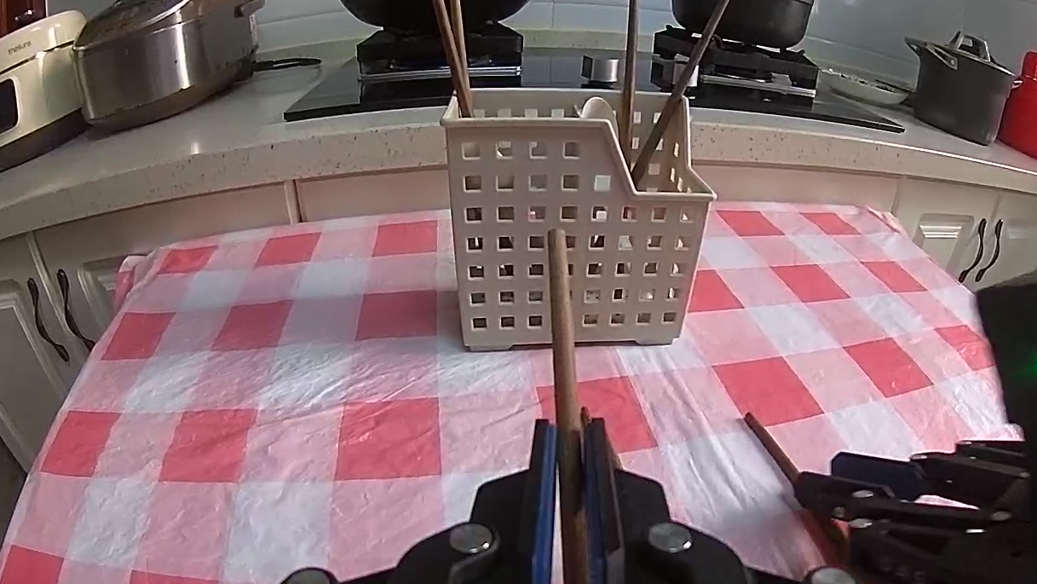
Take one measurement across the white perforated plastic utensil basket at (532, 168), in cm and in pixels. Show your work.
Actual span ~ 14.2 cm
Opposite edges: (452, 220), (707, 212)
Span in pixels = sqrt((707 - 452)**2 + (220 - 212)**2) = 255 px
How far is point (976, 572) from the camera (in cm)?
10.3
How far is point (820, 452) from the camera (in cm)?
27.0
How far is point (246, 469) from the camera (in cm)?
23.4
